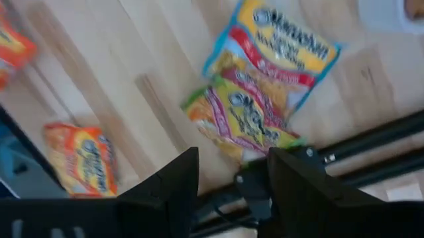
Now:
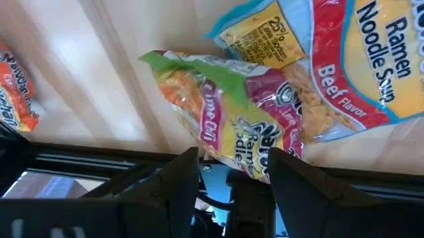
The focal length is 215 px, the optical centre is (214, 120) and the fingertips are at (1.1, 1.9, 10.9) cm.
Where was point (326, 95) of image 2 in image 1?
[271, 76]
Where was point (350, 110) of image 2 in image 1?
[289, 80]
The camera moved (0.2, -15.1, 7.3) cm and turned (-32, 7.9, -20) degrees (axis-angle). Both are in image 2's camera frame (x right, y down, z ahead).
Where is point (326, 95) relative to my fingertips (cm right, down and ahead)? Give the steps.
Match in image 1: (271, 76)
Lens distortion: small
Corrected for the turn = (271, 76) rotated by (32, -7.9, 20) degrees = (291, -49)
Parallax in y = -49 − 95 = -144 px
Pixels from centre = -49 − 120 = -169 px
Depth = (focal length × move down − pixels from centre × move ahead) ÷ parallax = (215 × (-15.1) − (-169) × 7.3) ÷ (-144) = (-3246.5 − (-1233.7)) ÷ (-144) = -2012.8 ÷ (-144) = 14.0 cm
Right of the camera = (x − centre x) × depth ÷ focal length = (326 − 214) × 14.0 ÷ 215 = 7.3 cm
Down from the camera = (y − centre y) × depth ÷ focal length = (95 − 120) × 14.0 ÷ 215 = -1.6 cm
Offset = (right, down, depth) − fingertips = (7.3, -1.6, 14.0) − (1.1, 1.9, 10.9) = (6.2, -3.5, 3.1) cm
Is that point where the fingertips would close? no
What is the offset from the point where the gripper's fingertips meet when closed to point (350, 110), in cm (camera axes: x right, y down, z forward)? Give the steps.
Match in image 1: (289, 80)
Lens distortion: small
Corrected for the turn = (289, 80) rotated by (32, -7.9, 20) degrees = (307, -33)
Parallax in y = -33 − 110 = -143 px
Pixels from centre = -33 − 120 = -153 px
Depth = (focal length × move down − pixels from centre × move ahead) ÷ parallax = (215 × (-15.1) − (-153) × 7.3) ÷ (-143) = (-3246.5 − (-1116.9)) ÷ (-143) = -2129.6 ÷ (-143) = 14.9 cm
Right of the camera = (x − centre x) × depth ÷ focal length = (350 − 214) × 14.9 ÷ 215 = 9.4 cm
Down from the camera = (y − centre y) × depth ÷ focal length = (110 − 120) × 14.9 ÷ 215 = -0.7 cm
Offset = (right, down, depth) − fingertips = (9.4, -0.7, 14.9) − (1.1, 1.9, 10.9) = (8.3, -2.6, 4.0) cm
Is that point where the fingertips would close? no
